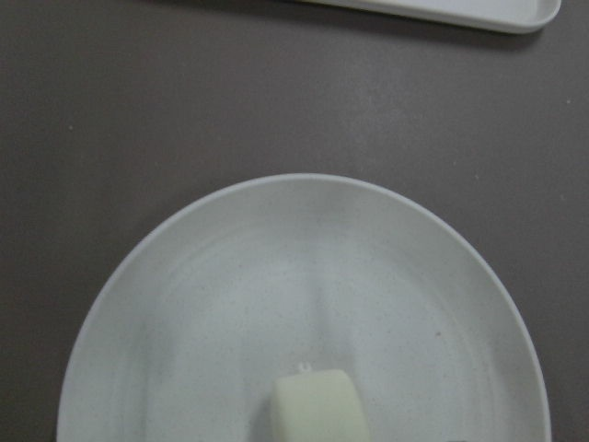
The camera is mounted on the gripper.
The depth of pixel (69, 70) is 24 cm.
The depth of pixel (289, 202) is 20 cm.
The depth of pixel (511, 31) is 28 cm.
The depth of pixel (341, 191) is 20 cm.
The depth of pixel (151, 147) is 23 cm.
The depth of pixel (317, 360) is 20 cm.
